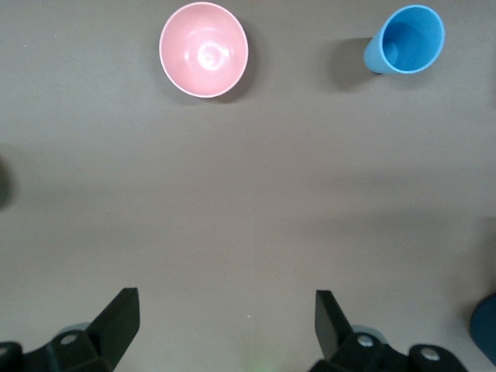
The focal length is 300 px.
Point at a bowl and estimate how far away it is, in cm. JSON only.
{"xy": [204, 43], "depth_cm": 49.0}
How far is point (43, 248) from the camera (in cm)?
59.8
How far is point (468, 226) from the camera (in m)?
0.549
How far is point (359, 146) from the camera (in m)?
0.525
